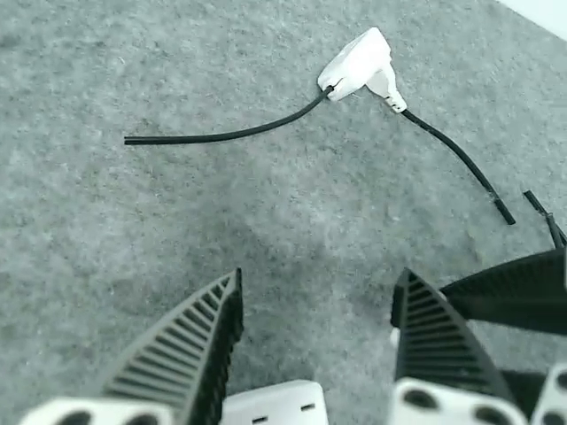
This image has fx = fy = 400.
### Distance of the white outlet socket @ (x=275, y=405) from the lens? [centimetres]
It's about 16.3 centimetres away.

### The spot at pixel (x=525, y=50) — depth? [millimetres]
I'd say 419 millimetres.

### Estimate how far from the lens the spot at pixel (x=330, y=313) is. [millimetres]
It's 210 millimetres away.

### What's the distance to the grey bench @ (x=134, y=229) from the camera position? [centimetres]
It's 17.9 centimetres away.

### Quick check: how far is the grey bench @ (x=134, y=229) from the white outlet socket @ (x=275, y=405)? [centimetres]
It's about 9.7 centimetres.

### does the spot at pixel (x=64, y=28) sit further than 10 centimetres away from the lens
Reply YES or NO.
YES.

